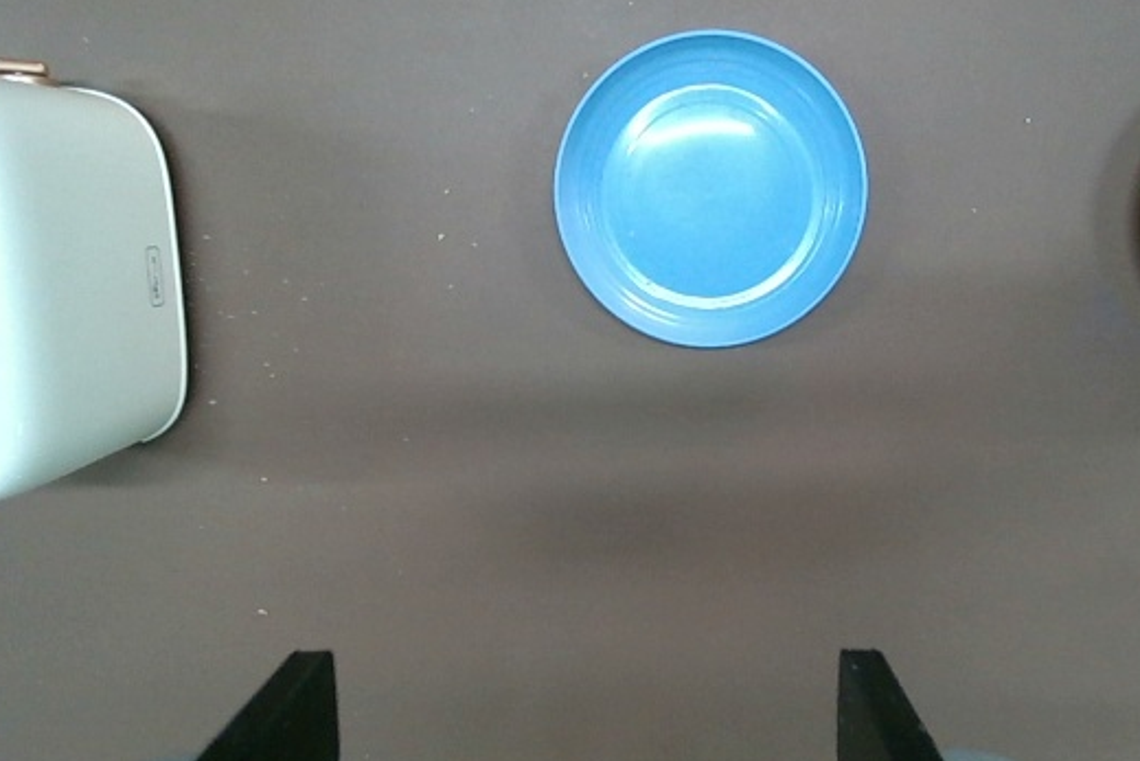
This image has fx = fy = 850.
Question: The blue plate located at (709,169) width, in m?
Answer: I'd estimate 0.200 metres.

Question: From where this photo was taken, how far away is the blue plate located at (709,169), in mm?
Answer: The blue plate located at (709,169) sits about 556 millimetres away.

